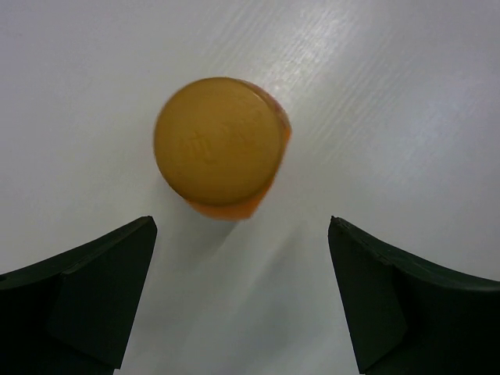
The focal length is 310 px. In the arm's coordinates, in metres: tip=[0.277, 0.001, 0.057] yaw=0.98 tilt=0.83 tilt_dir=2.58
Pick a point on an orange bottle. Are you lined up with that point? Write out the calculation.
Orange bottle: at (223, 132)
Spot straight below the gripper: (245, 212)
Error right in the image ≈ 0.001 m
Error up in the image ≈ 0.037 m
Image right, in the arm's axes = (cos(yaw), sin(yaw)) = (cos(0.98), sin(0.98)) = (0.557, 0.830)
Image up, in the arm's axes = (-sin(yaw), cos(yaw)) = (-0.830, 0.557)
Move = error right × image right + error up × image up = 0.001 × (0.557, 0.830) + 0.037 × (-0.830, 0.557) = (-0.030, 0.021) m
Goal = tip + move = (0.277, 0.001) + (-0.030, 0.021) = (0.247, 0.022) m
Distance to move = √((-0.030)² + 0.021²) = 0.037 m
Lined up (within 0.02 m)? 0.037 ≥ 0.02, so no
